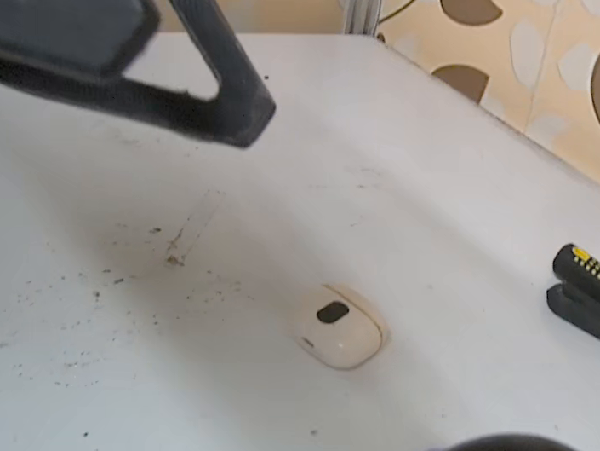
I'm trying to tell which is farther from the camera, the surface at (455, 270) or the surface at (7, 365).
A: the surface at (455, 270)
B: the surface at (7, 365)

A: the surface at (455, 270)

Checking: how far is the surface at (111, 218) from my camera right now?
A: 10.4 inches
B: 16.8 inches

B: 16.8 inches

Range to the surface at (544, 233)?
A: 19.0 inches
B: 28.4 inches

A: 19.0 inches

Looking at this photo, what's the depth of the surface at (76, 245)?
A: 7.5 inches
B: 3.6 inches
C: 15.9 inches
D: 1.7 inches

C: 15.9 inches

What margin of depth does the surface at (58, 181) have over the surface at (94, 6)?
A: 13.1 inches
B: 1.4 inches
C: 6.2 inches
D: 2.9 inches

A: 13.1 inches

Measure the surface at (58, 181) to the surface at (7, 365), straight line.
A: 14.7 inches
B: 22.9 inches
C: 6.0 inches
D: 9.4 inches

C: 6.0 inches

